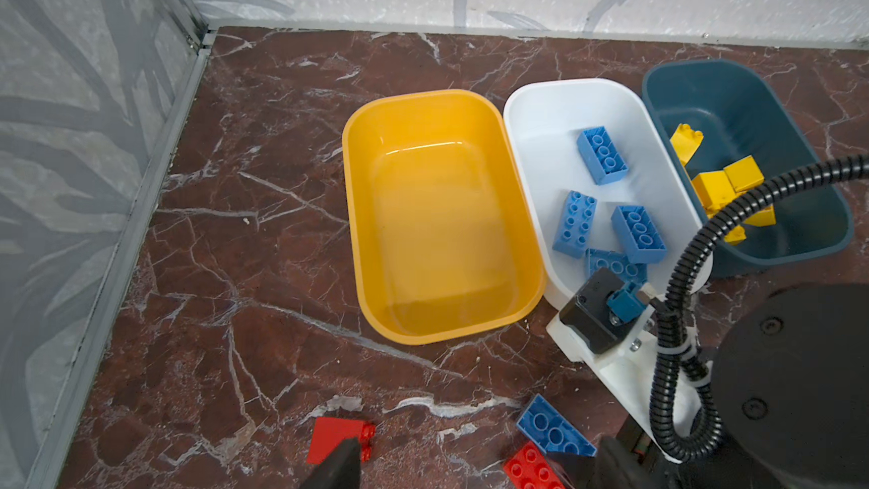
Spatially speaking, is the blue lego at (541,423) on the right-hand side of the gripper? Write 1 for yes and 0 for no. 1
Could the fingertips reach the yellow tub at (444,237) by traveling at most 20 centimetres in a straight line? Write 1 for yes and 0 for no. 0
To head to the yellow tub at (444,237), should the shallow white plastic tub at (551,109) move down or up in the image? Down
